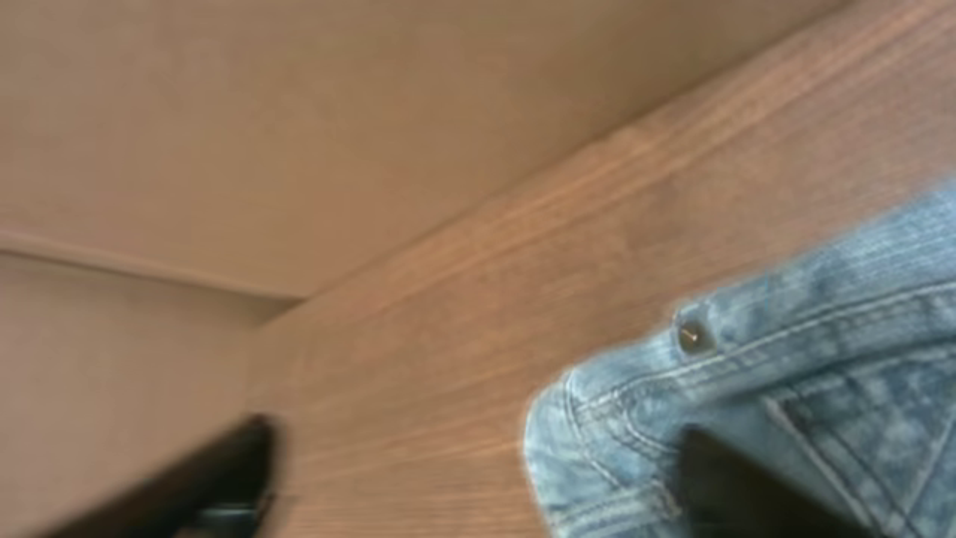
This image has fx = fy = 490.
Along the approach axis only, how far from the fingertips to the denim garment at (817, 383)?
8.9 cm
Can you confirm the denim garment at (817, 383) lies to the right of the end effector? Yes or no?
yes
